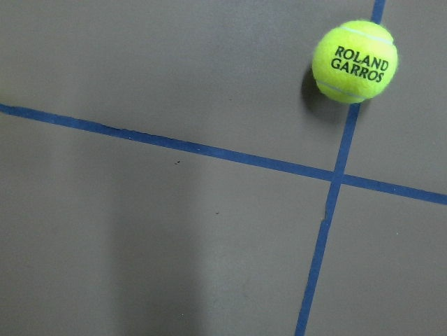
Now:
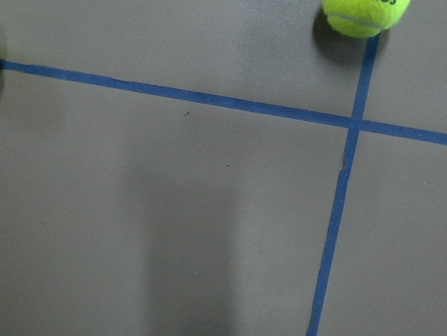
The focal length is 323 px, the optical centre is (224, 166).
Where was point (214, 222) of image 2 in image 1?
[202, 267]
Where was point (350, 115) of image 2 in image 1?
[332, 170]
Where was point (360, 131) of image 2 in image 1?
[342, 185]
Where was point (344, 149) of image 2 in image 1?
[326, 201]
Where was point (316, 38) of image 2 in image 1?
[303, 95]
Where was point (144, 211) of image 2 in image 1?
[133, 256]
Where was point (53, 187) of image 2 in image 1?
[39, 231]
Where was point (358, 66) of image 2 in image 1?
[342, 125]
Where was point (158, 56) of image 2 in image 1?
[149, 104]
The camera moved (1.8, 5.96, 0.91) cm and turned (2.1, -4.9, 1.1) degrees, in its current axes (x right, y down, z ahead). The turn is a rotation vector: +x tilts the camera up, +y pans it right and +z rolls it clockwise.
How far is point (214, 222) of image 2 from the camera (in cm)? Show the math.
In image 1: (202, 267)
Lens distortion: small
With the camera's turn undone = (202, 267) rotated by (-2.1, 4.9, -1.1) degrees = (232, 280)
Disparity in y = 280 - 222 = 58 px
Pixels from centre = 280 - 166 = 114 px
Depth = (focal length * move down - pixels from centre * move ahead) / disparity = (323 * 5.96 - 114 * 0.91) / 58 = (1925.08 - 103.74) / 58 = 1821.34 / 58 = 31.4 cm
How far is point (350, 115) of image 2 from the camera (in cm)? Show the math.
In image 1: (332, 170)
Lens distortion: small
With the camera's turn undone = (332, 170) rotated by (-2.1, 4.9, -1.1) degrees = (364, 180)
Disparity in y = 180 - 115 = 65 px
Pixels from centre = 180 - 166 = 14 px
Depth = (focal length * move down - pixels from centre * move ahead) / disparity = (323 * 5.96 - 14 * 0.91) / 65 = (1925.08 - 12.74) / 65 = 1912.34 / 65 = 29.4 cm
